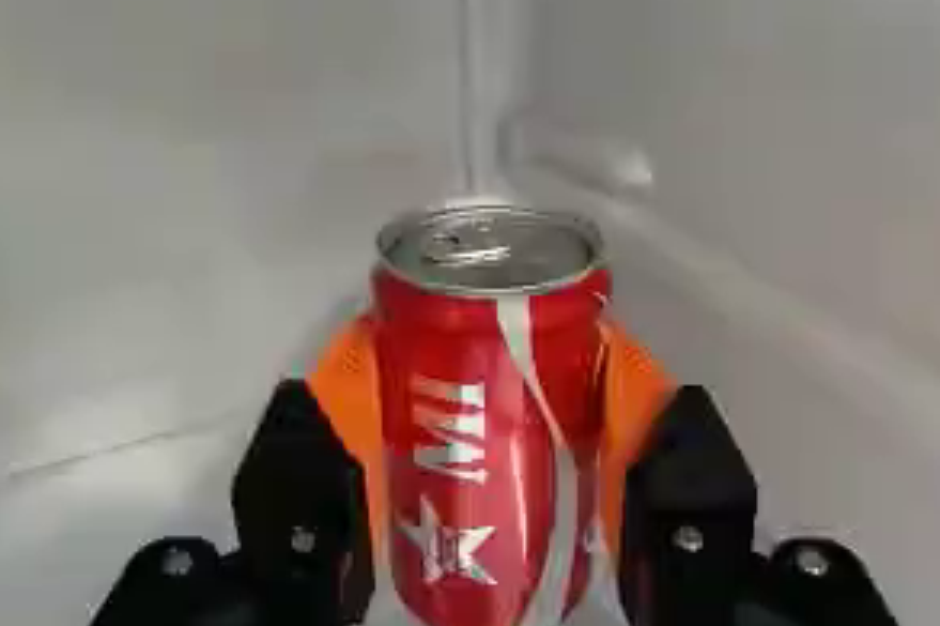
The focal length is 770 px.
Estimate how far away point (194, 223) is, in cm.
28.2
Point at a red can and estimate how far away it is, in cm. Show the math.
Pixel: (489, 434)
Edges: (383, 422), (598, 422)
Size in pixels = 598 − 383 = 215 px
Real size ≈ 3.8 cm
Distance = focal length × real size / size in pixels = 770 × 3.8 / 215 = 13.6 cm
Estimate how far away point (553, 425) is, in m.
0.133
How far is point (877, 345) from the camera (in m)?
0.183
